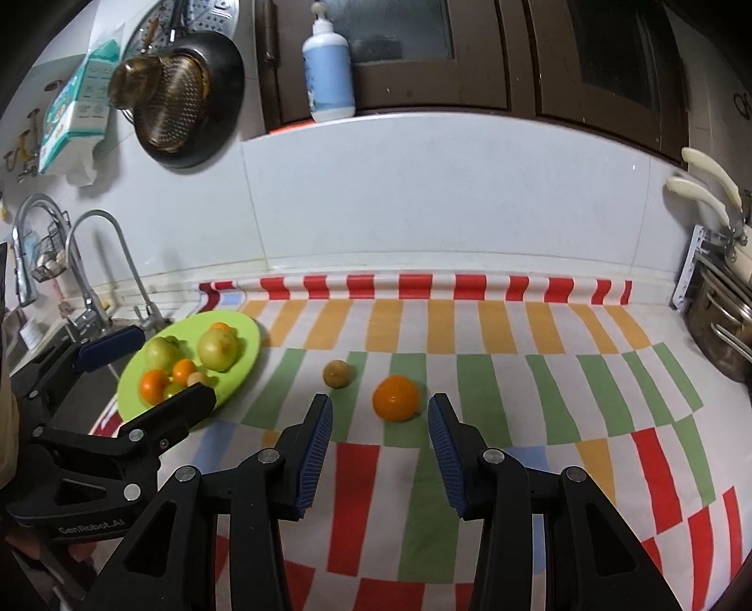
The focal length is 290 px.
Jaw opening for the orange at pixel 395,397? 1.5 inches
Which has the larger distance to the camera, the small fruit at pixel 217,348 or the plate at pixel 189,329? The plate
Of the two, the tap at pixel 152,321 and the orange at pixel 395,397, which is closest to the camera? The orange
